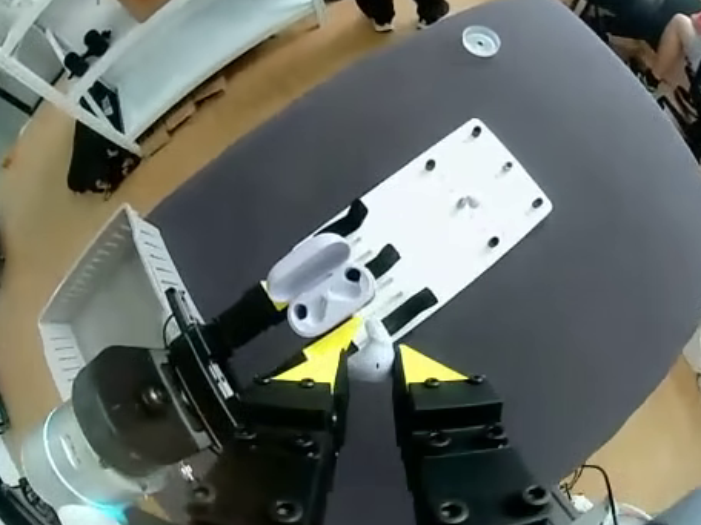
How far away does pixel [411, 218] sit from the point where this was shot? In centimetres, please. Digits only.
37.5
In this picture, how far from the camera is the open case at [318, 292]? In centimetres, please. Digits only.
16.8
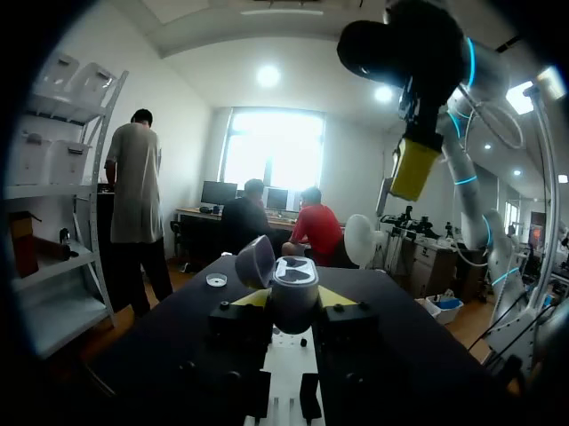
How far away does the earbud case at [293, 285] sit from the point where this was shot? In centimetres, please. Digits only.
8.9
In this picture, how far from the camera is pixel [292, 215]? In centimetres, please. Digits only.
273.1
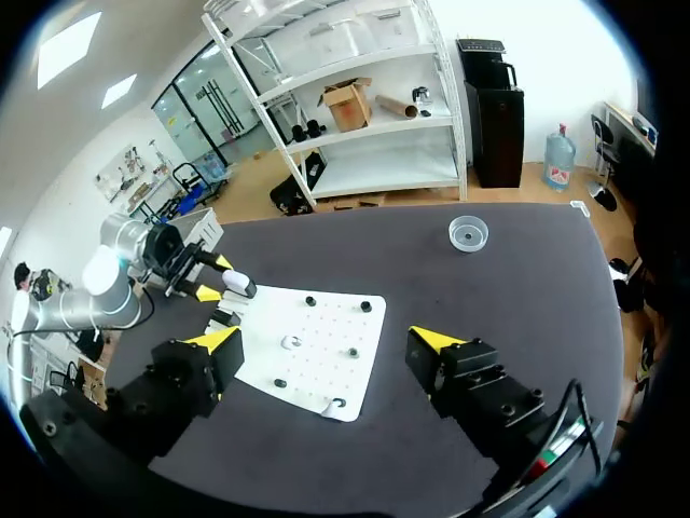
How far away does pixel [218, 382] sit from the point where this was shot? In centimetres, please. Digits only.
7.3
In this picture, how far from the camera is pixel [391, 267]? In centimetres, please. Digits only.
31.7
